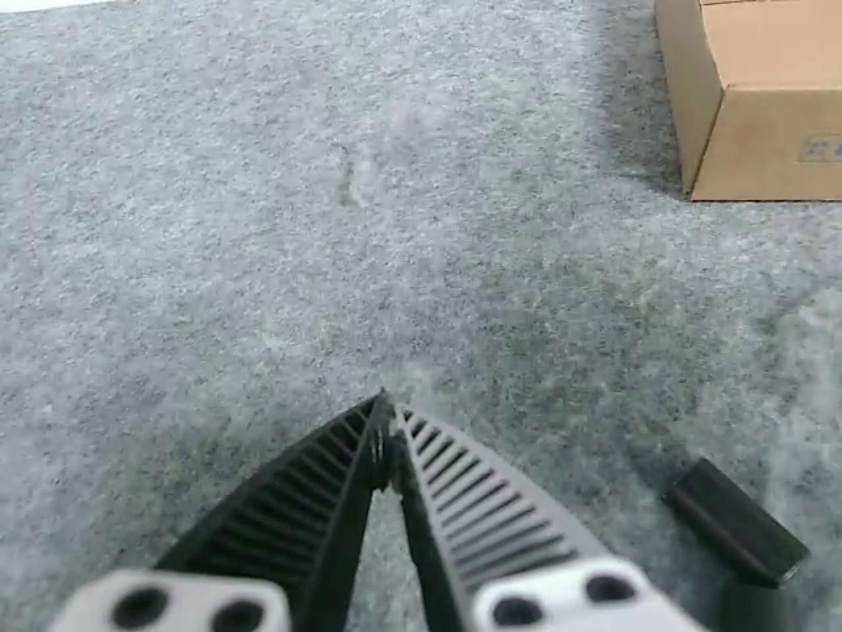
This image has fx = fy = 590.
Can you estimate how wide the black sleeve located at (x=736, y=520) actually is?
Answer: ~0.017 m.
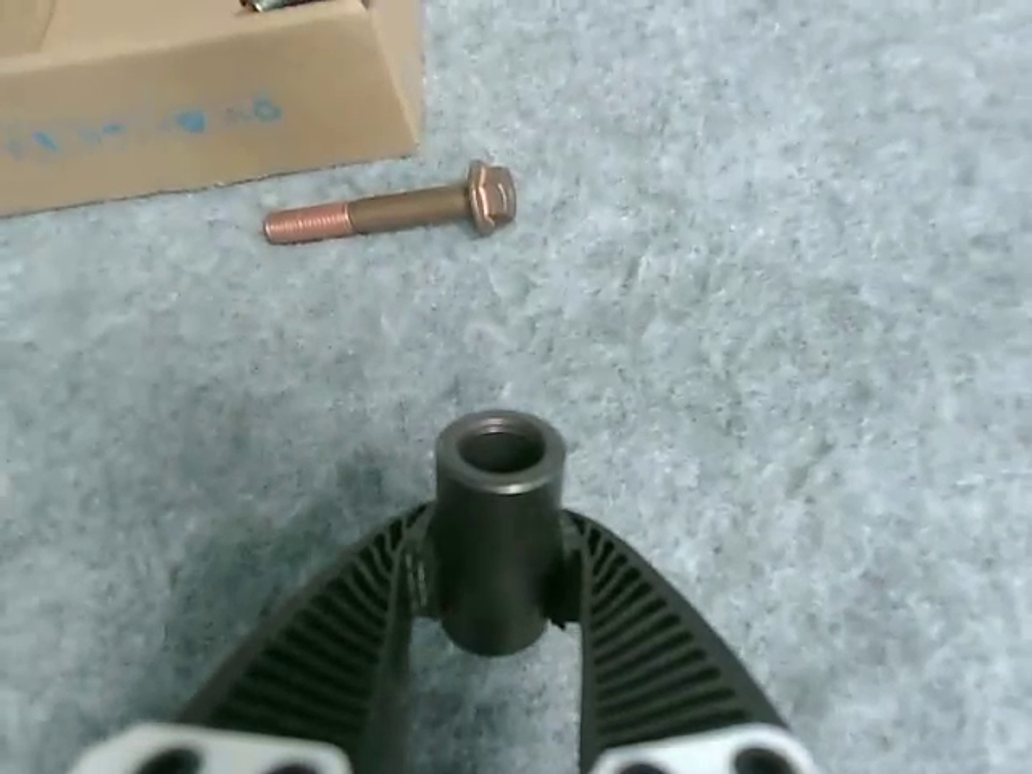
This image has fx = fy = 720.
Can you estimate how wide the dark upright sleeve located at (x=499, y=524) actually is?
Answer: ~0.022 m.
